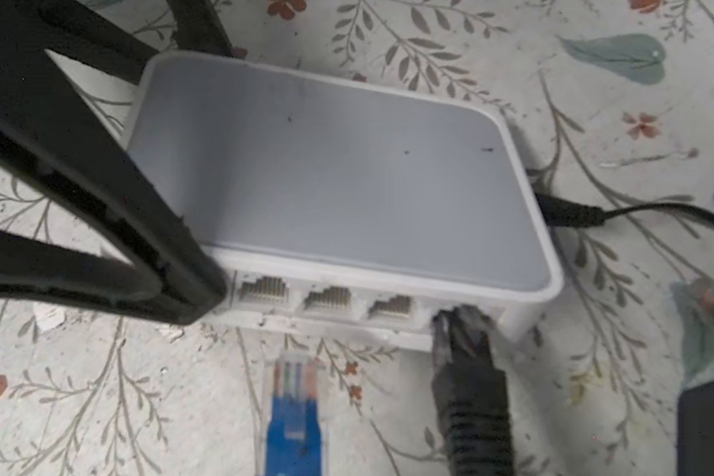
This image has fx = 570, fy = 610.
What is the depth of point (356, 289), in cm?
12.2
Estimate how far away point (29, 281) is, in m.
0.10
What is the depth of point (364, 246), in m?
0.12
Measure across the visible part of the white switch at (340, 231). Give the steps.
Actual size ≈ 6.6 cm
Opposite edges: (324, 326), (366, 84)
Apparent size = sqrt((366 - 324)^2 + (326 - 84)^2) = 246 px
